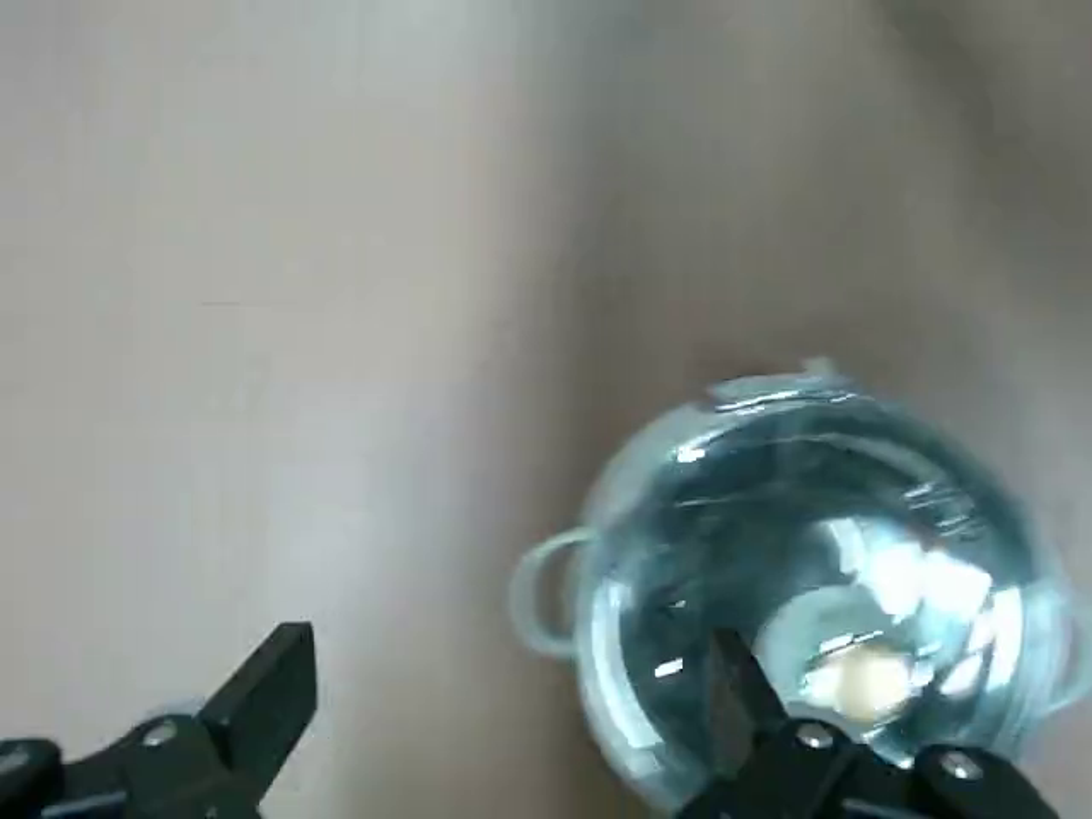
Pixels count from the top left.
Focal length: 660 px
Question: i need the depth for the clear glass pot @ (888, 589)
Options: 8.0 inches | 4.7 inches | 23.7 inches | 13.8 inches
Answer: 13.8 inches

